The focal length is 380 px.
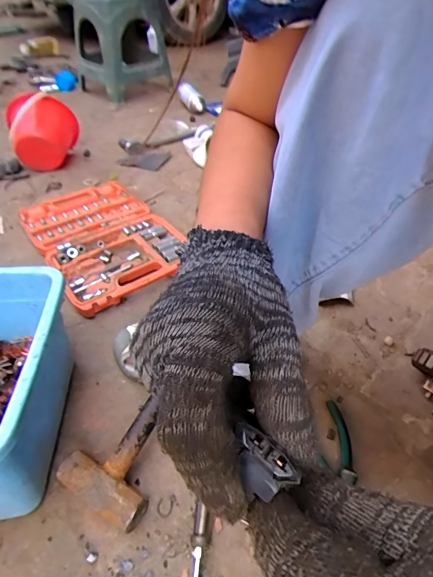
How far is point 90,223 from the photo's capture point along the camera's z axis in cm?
81.4

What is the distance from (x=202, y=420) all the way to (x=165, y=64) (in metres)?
1.73

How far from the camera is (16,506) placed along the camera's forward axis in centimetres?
39.2

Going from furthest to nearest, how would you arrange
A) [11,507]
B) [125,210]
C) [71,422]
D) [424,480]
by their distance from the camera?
[125,210] → [71,422] → [424,480] → [11,507]

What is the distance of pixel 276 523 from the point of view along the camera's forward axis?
14.2 centimetres

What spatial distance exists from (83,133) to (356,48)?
1123mm

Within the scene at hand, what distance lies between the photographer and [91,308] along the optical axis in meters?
0.63

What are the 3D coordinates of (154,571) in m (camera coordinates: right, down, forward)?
(-0.062, 0.284, 0.381)

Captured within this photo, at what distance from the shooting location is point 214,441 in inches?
5.81

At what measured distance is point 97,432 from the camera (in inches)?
19.16

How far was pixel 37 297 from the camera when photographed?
0.51 meters

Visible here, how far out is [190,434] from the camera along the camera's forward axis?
0.14 metres

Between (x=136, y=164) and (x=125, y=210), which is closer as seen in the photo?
(x=125, y=210)

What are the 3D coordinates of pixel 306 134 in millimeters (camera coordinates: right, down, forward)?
(57, -98, 240)

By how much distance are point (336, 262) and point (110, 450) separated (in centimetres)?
36.4

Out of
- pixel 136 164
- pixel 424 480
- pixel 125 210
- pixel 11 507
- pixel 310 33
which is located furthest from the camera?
pixel 136 164

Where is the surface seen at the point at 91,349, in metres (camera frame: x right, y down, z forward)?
(-0.196, 0.095, 0.595)

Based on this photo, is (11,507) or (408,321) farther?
(408,321)

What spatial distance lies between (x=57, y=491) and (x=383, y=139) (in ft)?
1.57

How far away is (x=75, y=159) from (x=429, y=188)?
3.573 feet

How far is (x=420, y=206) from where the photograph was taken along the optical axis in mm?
254

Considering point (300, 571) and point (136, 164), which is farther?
point (136, 164)

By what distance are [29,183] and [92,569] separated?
91.5 cm
